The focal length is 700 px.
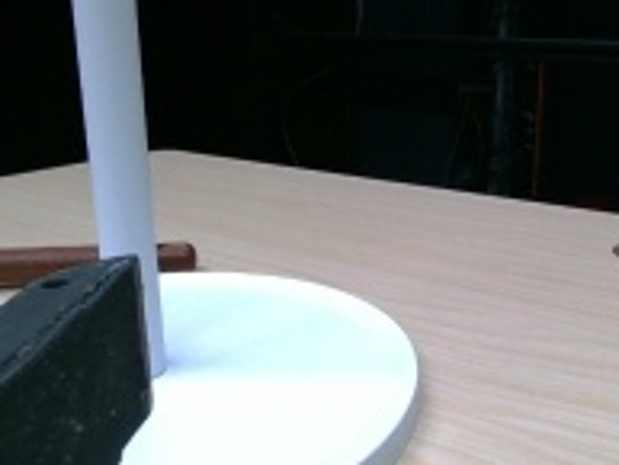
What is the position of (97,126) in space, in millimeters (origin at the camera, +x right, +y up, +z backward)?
(-67, 34, -237)

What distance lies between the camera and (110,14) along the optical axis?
0.741 feet

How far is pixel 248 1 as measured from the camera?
945 mm

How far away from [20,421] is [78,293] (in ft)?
0.057

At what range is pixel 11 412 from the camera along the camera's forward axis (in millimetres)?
68

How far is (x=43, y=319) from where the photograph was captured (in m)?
0.078

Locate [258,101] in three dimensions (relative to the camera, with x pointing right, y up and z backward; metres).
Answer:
(-0.067, 0.181, -0.980)

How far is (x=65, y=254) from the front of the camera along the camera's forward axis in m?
0.392

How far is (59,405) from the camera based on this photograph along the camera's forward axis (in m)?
0.076

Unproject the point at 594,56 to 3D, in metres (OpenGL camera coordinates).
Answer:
(0.335, 0.208, -0.777)

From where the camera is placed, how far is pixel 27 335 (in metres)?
0.074

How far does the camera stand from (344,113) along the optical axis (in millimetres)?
1185

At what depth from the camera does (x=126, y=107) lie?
236 mm
